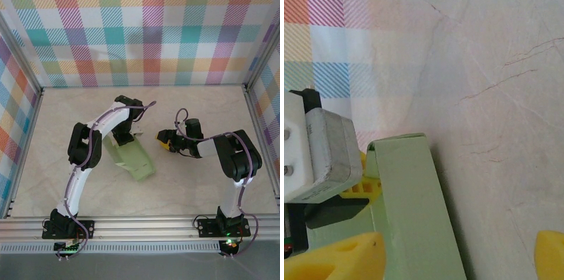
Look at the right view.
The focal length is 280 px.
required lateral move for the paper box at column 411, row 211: left
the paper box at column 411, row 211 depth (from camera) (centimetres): 18.2
